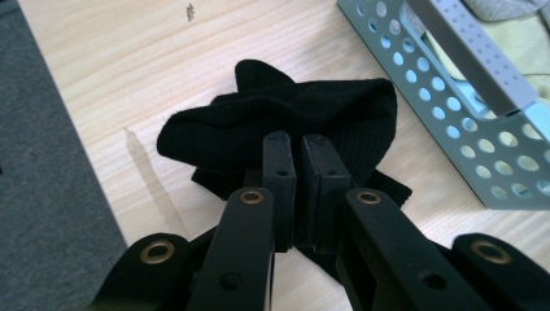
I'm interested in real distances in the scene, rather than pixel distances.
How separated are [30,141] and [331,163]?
3.433ft

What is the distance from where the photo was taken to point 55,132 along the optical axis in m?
0.835

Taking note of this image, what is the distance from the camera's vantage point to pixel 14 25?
908mm

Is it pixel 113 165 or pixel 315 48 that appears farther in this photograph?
pixel 315 48

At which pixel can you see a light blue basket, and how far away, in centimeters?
(467, 139), 17.1 centimeters

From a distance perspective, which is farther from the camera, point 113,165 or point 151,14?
point 151,14

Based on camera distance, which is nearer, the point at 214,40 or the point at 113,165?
the point at 113,165

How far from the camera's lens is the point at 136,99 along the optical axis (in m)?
0.202

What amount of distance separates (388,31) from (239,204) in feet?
0.552

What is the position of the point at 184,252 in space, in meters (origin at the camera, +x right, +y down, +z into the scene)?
(-0.019, 0.021, 0.061)

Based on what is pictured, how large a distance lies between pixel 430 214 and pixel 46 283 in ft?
3.142

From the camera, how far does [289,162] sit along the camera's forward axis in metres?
0.093

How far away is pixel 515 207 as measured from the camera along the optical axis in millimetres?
167

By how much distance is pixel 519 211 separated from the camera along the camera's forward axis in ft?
0.633

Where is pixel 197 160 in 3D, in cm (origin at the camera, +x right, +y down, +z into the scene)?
(-4.0, 0.2, 14.5)

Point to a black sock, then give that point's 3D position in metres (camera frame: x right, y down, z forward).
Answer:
(286, 127), at (0.005, -0.013, 0.130)

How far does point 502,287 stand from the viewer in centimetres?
5.1

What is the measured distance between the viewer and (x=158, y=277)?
53mm
